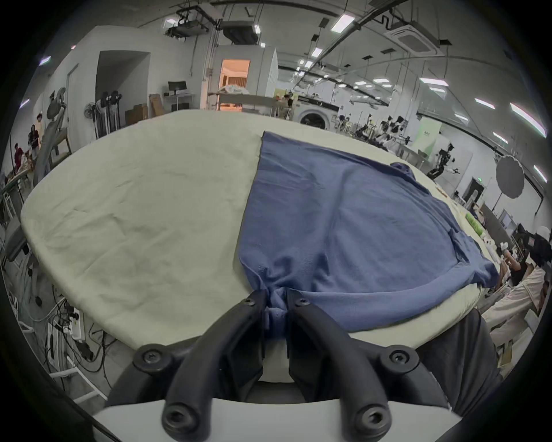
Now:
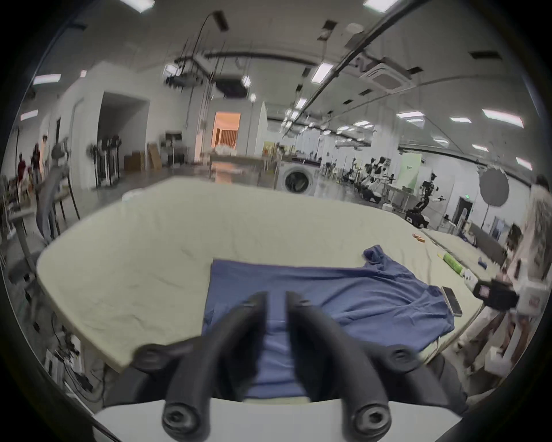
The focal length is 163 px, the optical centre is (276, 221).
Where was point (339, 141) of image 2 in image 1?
[354, 97]
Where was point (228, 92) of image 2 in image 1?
[236, 39]
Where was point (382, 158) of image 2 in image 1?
[400, 118]
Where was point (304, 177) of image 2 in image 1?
[320, 121]
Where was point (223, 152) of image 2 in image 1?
[234, 91]
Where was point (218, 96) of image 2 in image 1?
[225, 43]
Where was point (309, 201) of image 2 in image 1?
[332, 133]
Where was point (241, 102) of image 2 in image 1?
[250, 49]
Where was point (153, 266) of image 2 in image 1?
[153, 160]
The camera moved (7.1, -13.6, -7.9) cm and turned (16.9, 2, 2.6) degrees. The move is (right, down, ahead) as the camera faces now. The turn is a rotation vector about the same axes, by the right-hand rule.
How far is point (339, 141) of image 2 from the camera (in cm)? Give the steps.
In image 1: (354, 97)
Lens distortion: too large to triangulate
Estimated depth ≈ 786.9 cm
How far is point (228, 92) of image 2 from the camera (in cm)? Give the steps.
In image 1: (236, 39)
Lens distortion: too large to triangulate
Estimated depth ≈ 493.9 cm
